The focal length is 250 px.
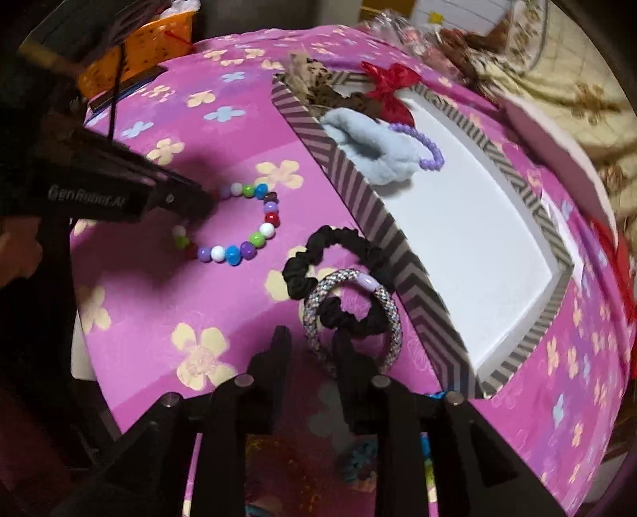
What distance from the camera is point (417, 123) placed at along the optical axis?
0.247 meters

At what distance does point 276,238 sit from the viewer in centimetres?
15.5

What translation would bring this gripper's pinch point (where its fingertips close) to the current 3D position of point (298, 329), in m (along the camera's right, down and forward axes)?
(-0.006, -0.005, 0.003)

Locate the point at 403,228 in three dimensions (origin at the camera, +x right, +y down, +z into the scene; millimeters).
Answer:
(71, -32, 168)

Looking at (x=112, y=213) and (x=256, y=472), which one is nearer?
(x=112, y=213)

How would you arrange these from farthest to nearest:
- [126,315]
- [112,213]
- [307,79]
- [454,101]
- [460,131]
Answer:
[454,101], [460,131], [307,79], [126,315], [112,213]

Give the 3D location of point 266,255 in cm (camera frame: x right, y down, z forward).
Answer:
(-2.5, -1.0, 14.9)

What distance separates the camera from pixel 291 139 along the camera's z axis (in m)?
0.201

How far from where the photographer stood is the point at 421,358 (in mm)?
132

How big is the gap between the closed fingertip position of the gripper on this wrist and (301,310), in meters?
0.017

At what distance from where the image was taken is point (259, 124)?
0.684ft

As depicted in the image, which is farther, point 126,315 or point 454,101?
point 454,101

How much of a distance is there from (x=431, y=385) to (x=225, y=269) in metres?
0.146

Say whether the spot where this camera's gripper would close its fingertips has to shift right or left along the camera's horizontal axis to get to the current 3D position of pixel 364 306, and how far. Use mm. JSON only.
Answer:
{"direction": "right", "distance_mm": 33}

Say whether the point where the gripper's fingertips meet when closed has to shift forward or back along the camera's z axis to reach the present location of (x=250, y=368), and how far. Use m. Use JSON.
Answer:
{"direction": "back", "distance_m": 0.043}

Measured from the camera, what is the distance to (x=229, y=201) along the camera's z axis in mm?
164

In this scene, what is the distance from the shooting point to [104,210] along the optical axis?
0.208 ft

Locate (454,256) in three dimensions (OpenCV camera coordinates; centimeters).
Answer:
(11.3, -1.2, 16.3)

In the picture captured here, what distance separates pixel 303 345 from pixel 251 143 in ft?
0.576

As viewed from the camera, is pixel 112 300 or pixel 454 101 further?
pixel 454 101

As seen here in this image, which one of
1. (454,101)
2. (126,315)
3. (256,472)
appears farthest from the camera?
(454,101)

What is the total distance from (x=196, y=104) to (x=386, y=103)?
0.226 m

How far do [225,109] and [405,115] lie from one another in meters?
0.207

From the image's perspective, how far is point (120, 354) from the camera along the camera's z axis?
111mm

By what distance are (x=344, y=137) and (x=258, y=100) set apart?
0.142 meters

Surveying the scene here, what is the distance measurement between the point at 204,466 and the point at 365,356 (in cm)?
7.4

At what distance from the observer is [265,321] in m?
0.132
